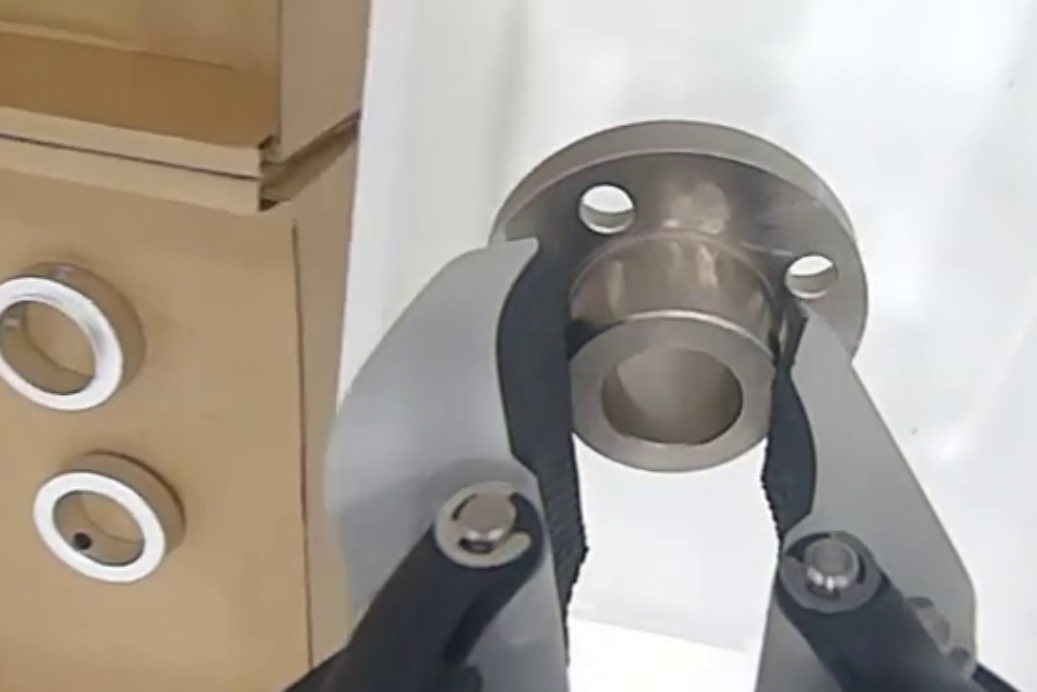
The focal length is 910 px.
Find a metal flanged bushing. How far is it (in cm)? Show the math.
Location: (690, 238)
Opposite edges: (571, 335), (846, 220)
Size in pixels = √((846 - 571)² + (335 - 220)²) = 298 px
Real size ≈ 4.4 cm
Depth = focal length × real size / size in pixels = 910 × 4.4 / 298 = 13.4 cm
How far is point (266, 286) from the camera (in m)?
0.296
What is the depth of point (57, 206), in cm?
28.9
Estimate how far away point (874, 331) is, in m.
0.292
